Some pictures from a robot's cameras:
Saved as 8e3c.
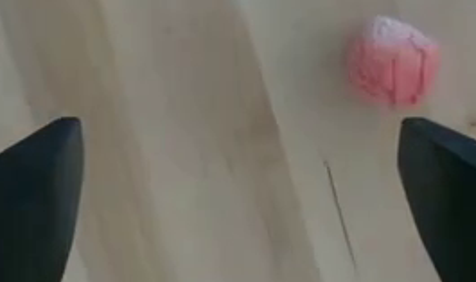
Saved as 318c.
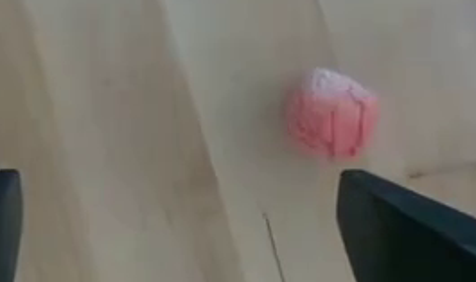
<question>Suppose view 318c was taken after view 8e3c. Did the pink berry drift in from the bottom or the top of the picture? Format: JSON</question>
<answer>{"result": "the top"}</answer>
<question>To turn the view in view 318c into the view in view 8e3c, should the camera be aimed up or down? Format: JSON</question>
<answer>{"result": "down"}</answer>
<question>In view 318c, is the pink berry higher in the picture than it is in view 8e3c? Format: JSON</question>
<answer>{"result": "no"}</answer>
